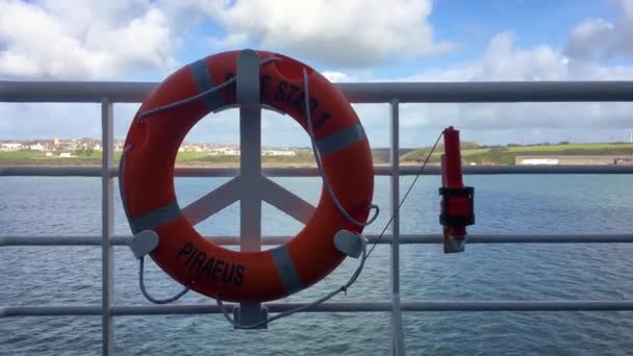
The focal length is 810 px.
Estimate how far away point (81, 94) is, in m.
2.458
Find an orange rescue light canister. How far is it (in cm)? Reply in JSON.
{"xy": [454, 196], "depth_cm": 236.1}
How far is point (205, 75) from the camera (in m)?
2.352
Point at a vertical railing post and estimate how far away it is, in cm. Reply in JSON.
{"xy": [249, 169], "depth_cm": 243.8}
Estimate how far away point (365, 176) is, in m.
2.364
